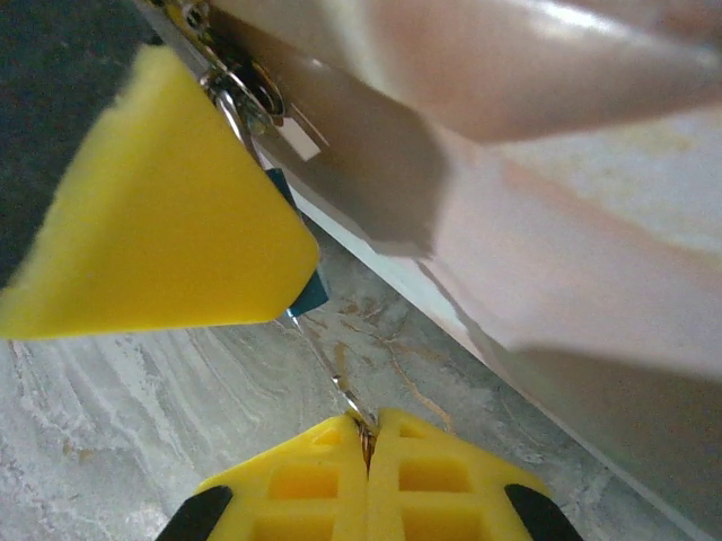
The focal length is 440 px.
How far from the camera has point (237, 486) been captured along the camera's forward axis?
0.211 ft

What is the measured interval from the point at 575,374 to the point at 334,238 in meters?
0.09

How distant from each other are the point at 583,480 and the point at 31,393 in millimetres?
171

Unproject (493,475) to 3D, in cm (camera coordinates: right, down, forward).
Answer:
(2.0, 3.1, 6.6)

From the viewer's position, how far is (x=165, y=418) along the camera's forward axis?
5.23 inches

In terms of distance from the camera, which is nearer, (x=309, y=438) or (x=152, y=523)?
(x=309, y=438)

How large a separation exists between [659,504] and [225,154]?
0.10 m

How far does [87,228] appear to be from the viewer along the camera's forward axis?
0.151ft

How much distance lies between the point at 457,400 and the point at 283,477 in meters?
0.06

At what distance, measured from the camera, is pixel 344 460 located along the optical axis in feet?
0.23

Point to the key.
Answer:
[329,370]

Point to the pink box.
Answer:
[588, 259]

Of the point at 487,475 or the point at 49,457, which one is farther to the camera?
the point at 49,457

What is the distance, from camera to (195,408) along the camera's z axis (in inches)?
5.19

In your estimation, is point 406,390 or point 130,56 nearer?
point 130,56

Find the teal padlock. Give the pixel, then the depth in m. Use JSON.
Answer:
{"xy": [306, 294], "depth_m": 0.076}

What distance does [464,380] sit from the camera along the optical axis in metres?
0.12

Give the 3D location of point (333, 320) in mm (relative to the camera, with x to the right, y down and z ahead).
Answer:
(-9, 15, 132)

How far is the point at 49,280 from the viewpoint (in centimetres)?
4.6

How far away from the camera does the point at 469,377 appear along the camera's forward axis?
116mm
